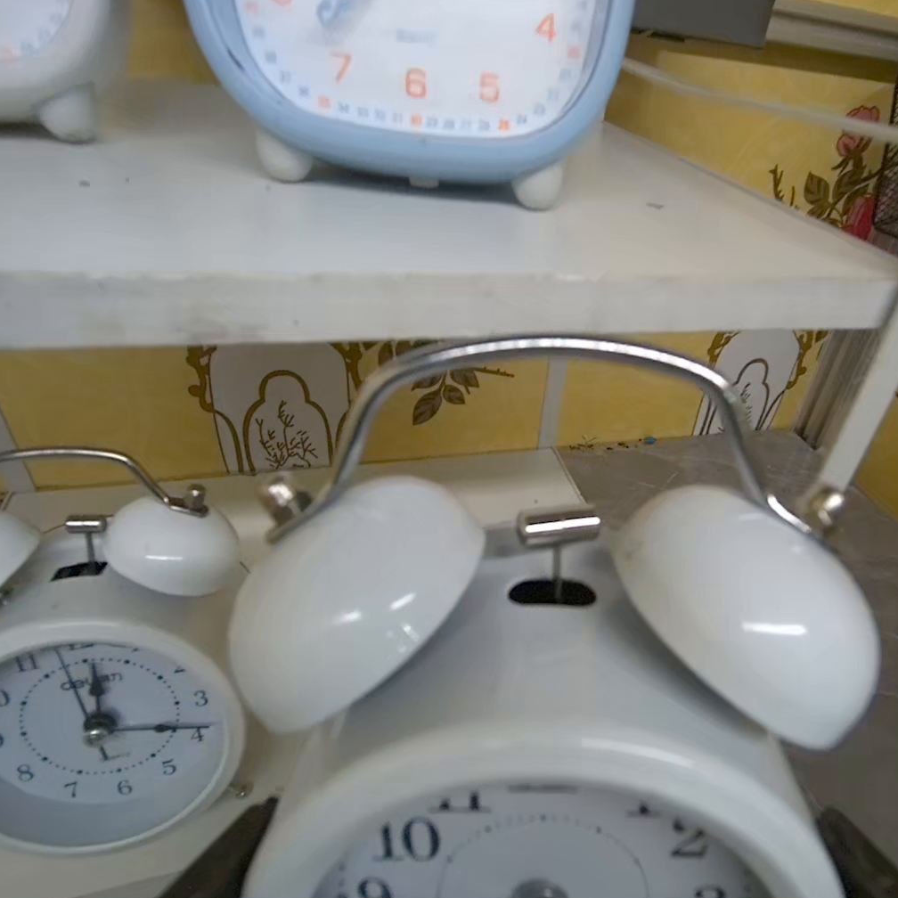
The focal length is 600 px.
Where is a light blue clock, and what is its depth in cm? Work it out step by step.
Position in the image: (427, 83)
Opposite edges: (236, 97), (608, 97)
Size in the image = 608 − 236 = 372 px
Physical size ≈ 7.8 cm
Distance = focal length × physical size ÷ size in the image = 600 × 7.8 ÷ 372 = 12.6 cm
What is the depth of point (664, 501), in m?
0.085
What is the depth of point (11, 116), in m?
0.134
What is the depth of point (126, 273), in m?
0.090
